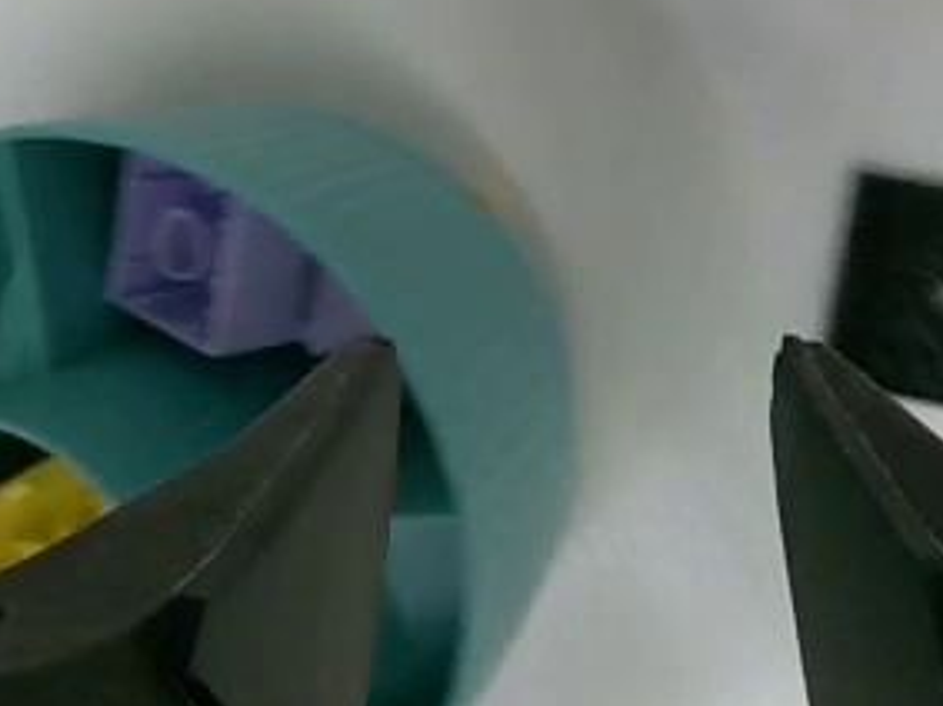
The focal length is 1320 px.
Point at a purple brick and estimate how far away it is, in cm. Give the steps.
Location: (201, 268)
Edges: (117, 223), (302, 316)
Apparent size = sqrt((302 - 117)**2 + (316 - 223)**2) = 207 px
Actual size ~ 3.8 cm
Distance = focal length * actual size / apparent size = 1320 * 3.8 / 207 = 24.2 cm
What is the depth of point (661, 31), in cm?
29.0
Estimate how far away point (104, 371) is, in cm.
22.9
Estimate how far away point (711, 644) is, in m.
0.31
